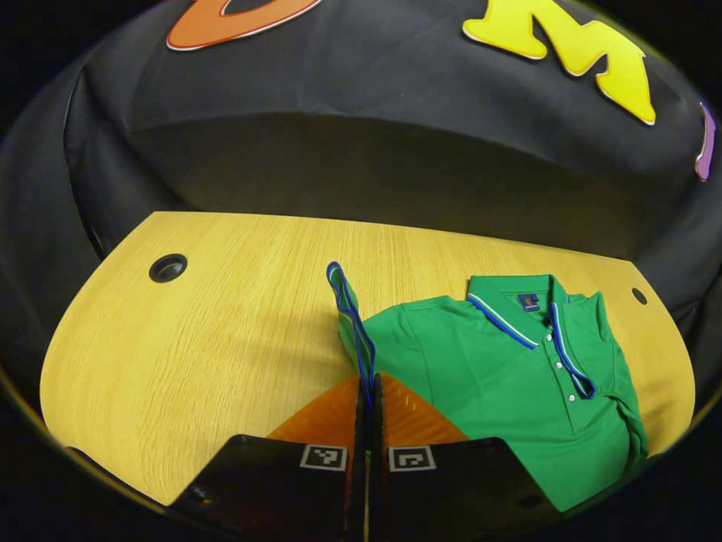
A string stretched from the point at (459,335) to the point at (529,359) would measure 8.9 cm.
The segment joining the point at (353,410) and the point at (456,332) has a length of 15.5 cm.
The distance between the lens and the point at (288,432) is 6.8 cm.
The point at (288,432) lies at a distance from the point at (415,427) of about 4.8 cm.
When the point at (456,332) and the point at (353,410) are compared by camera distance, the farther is the point at (456,332).
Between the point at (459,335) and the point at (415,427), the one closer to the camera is the point at (415,427).
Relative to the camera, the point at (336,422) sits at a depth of 7.6 cm.
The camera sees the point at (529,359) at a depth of 18.8 cm.
